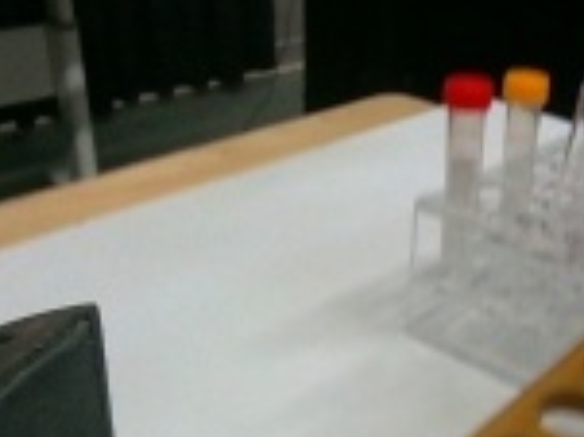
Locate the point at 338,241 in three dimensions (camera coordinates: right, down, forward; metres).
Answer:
(0.029, 0.014, 0.510)

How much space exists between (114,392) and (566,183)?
9.29 inches

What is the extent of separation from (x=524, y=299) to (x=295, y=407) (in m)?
0.112

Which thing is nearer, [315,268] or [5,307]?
[5,307]

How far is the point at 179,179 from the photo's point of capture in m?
0.646

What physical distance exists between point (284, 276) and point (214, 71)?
2436 millimetres

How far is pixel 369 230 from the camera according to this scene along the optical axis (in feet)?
1.719

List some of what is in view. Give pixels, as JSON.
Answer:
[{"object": "clear plastic rack", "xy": [535, 272]}]

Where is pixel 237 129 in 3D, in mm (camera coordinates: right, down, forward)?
(-141, -249, 2515)

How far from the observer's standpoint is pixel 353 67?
164.6 centimetres

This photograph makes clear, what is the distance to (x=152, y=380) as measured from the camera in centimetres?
38.5

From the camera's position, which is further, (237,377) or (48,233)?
(48,233)

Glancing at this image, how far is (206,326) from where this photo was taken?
0.426 meters

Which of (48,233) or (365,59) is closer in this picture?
(48,233)

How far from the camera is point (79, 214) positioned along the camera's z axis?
1.939 feet

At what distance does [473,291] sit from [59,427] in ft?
1.062

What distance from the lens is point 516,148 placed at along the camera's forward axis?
40.5cm

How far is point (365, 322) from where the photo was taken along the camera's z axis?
1.395 feet
